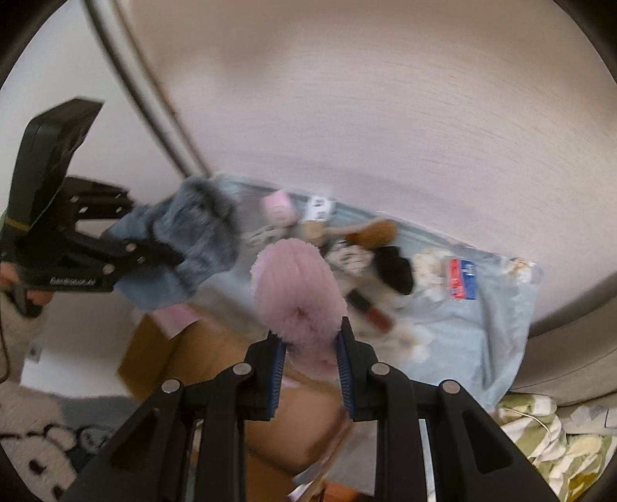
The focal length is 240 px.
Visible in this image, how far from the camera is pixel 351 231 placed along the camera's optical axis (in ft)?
1.24

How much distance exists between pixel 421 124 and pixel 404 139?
0.113 ft

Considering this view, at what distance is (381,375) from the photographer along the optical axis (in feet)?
0.23

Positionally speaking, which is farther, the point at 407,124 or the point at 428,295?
the point at 428,295

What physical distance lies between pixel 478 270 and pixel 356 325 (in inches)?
8.43

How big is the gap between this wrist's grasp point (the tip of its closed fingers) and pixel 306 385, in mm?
220

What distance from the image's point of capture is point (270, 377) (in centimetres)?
7.7

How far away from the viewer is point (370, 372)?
74 mm

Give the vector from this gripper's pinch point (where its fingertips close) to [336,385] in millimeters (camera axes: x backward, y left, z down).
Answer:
(-160, -41, 138)

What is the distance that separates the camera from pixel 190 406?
6.1 cm

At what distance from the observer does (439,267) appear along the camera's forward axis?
0.32 metres

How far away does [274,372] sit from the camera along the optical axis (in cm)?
8.1

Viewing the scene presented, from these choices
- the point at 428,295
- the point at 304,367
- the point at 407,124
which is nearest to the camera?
the point at 304,367

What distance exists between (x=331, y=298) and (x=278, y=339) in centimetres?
2.9

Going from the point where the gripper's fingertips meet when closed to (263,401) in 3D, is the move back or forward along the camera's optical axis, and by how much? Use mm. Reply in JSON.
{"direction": "back", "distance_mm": 62}

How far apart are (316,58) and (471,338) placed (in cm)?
41.5

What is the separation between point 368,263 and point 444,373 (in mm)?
199

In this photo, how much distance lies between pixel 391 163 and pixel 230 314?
341 mm

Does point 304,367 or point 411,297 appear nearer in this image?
point 304,367

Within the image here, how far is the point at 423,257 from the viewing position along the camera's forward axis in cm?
33.4

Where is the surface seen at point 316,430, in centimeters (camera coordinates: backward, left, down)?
(-26.4, -1.5, 23.8)

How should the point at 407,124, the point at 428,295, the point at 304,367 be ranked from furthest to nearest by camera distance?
the point at 428,295 > the point at 407,124 > the point at 304,367

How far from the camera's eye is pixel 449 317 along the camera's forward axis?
0.927 feet

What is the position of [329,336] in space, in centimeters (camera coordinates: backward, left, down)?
(-10.5, -1.1, 3.6)

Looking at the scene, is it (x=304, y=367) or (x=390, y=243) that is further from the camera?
(x=390, y=243)

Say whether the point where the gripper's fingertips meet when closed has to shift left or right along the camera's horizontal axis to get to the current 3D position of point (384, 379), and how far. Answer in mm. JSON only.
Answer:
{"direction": "right", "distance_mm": 26}

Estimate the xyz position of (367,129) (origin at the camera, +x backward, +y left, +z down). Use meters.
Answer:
(-0.267, -0.080, -0.166)
